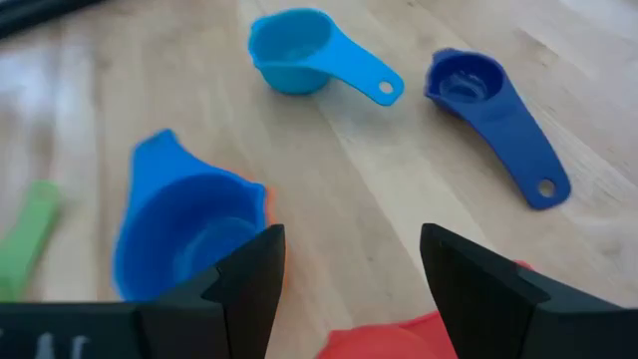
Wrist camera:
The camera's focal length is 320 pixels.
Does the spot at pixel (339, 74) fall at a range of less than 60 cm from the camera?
yes
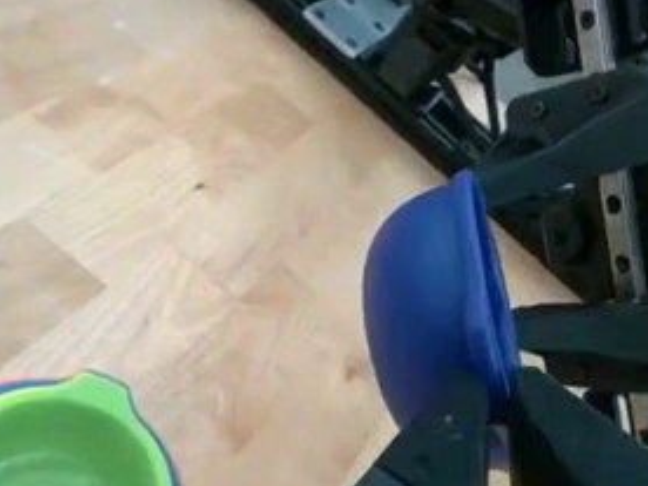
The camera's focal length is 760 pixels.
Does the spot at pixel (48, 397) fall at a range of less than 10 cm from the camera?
no
